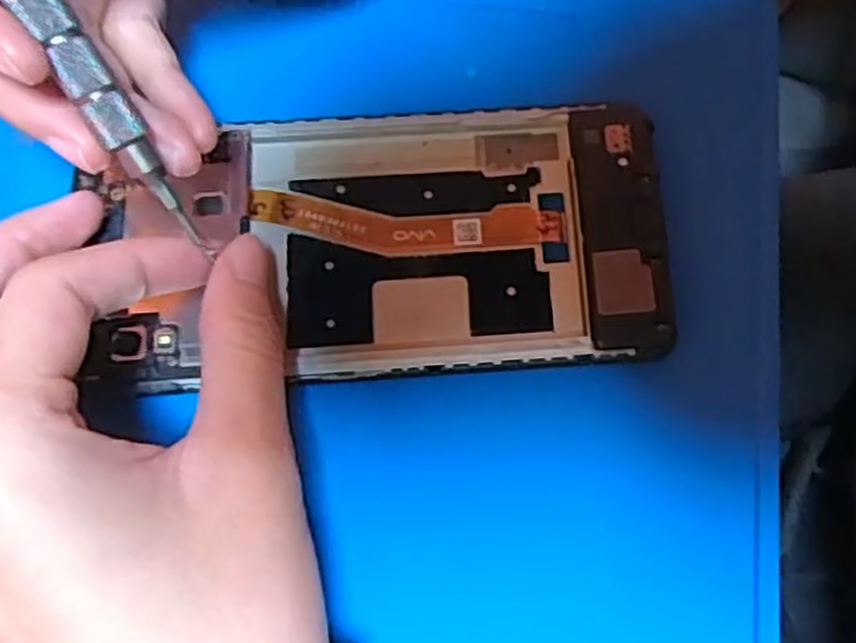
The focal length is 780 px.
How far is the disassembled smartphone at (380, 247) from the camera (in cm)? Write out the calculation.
Edges: (94, 326), (671, 284)
True size parallel to the image plane ~ 14.8 cm
Size in pixels = sqrt((671 - 94)**2 + (326 - 284)**2) = 579 px
Distance from the camera = focal length * true size / size in pixels = 780 * 14.8 / 579 = 19.9 cm
